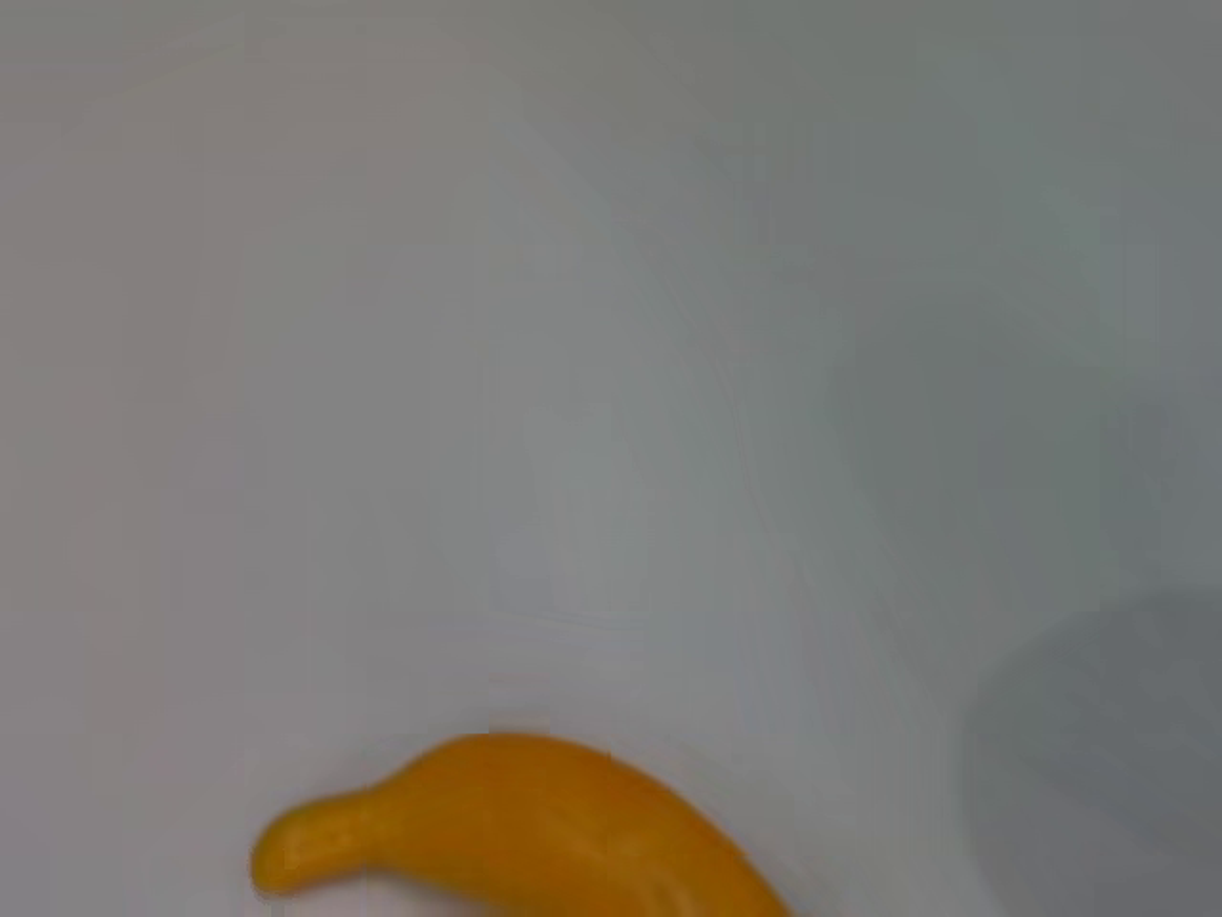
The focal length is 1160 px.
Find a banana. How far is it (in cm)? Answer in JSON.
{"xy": [541, 826], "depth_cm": 23.9}
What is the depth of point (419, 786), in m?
0.250
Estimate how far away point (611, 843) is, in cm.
23.7
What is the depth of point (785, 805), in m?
0.280
